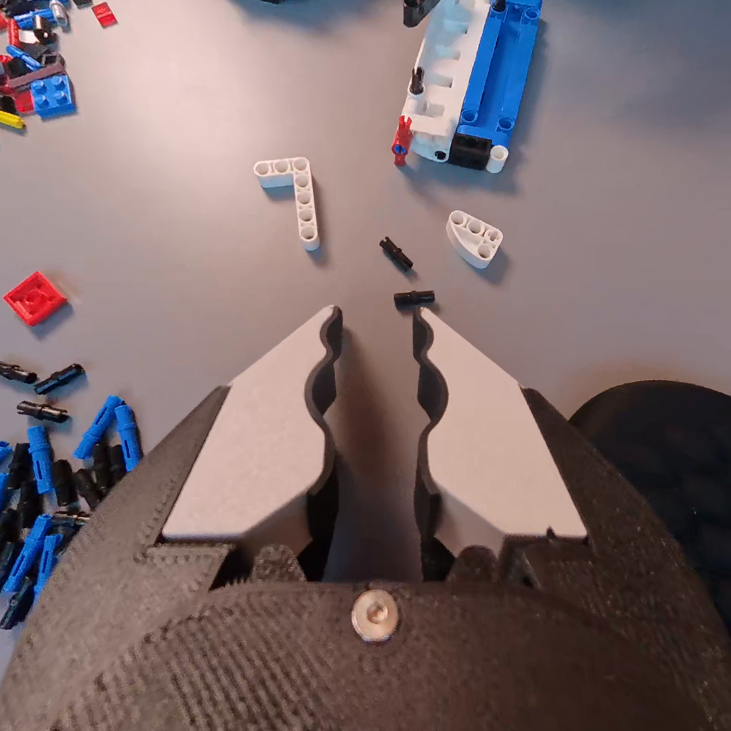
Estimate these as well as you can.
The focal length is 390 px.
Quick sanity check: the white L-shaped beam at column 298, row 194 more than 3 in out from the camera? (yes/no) Yes.
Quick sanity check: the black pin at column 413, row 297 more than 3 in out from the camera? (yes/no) Yes.
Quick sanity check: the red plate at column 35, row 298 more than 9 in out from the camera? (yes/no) No.
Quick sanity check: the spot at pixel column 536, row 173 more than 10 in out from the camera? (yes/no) No.
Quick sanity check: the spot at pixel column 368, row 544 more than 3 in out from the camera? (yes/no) Yes.
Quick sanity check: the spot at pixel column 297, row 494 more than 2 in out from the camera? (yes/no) Yes.
